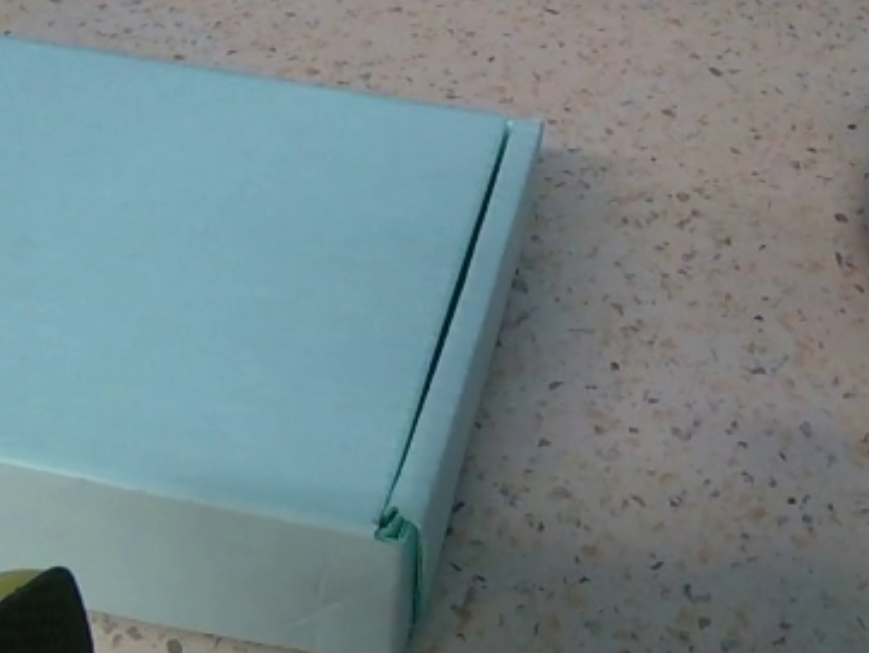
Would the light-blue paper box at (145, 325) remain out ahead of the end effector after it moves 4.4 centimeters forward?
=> yep
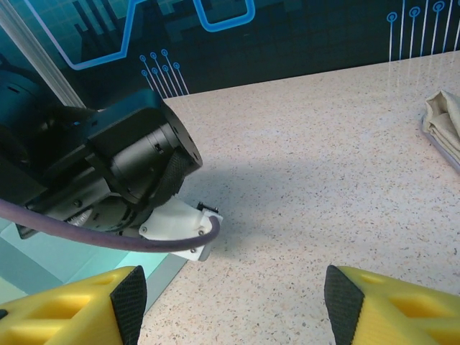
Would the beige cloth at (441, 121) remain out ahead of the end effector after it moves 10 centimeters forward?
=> yep
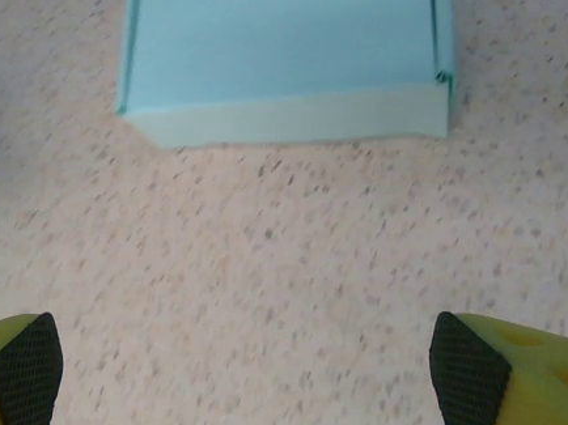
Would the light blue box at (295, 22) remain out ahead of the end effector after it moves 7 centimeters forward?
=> yep
